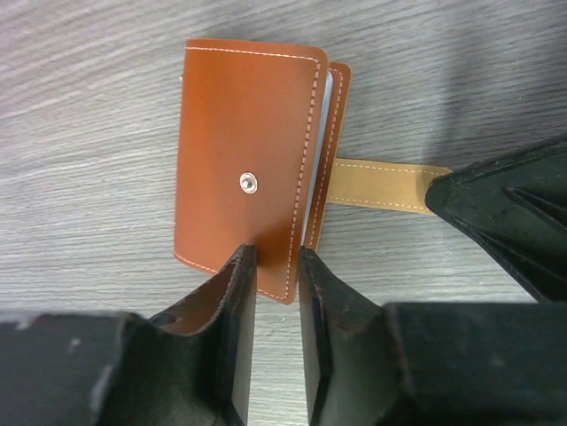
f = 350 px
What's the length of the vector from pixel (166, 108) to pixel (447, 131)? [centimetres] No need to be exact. About 13 cm.
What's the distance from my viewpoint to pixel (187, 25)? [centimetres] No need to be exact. Depth: 16 cm.
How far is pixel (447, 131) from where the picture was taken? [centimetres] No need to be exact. Depth: 15 cm.
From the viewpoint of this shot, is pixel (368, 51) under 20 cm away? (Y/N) Y.
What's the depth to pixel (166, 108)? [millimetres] Pixel (166, 108) sits about 177 mm away.
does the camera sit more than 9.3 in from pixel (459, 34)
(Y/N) N.
